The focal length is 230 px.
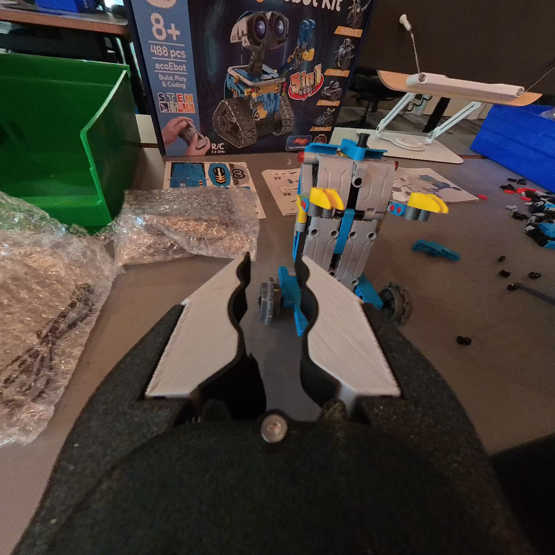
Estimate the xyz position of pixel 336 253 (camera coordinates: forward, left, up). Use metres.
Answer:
(0.197, -0.050, 0.021)

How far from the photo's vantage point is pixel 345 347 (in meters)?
0.075

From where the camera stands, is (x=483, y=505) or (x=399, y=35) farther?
(x=399, y=35)

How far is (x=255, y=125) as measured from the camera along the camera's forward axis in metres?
0.400

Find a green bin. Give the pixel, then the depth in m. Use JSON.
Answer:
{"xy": [60, 135], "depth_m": 0.377}

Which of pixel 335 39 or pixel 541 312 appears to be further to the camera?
pixel 335 39

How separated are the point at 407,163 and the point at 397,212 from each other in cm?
44.9

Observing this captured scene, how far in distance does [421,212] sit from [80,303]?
0.253 meters

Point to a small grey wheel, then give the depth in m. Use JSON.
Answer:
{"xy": [268, 300], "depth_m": 0.177}

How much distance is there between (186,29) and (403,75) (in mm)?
361

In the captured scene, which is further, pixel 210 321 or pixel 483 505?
pixel 210 321

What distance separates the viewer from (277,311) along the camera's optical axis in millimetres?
183

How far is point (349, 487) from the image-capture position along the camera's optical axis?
0.142ft

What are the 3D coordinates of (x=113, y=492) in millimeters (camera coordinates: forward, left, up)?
(42, 30, -39)

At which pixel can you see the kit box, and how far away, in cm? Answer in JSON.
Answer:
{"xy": [246, 75], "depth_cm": 34.0}

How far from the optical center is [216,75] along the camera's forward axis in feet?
1.076

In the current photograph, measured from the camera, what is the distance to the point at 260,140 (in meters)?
0.424

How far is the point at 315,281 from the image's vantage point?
10.6 centimetres

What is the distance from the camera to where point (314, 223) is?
0.179m

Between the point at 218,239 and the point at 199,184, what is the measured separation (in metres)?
0.167
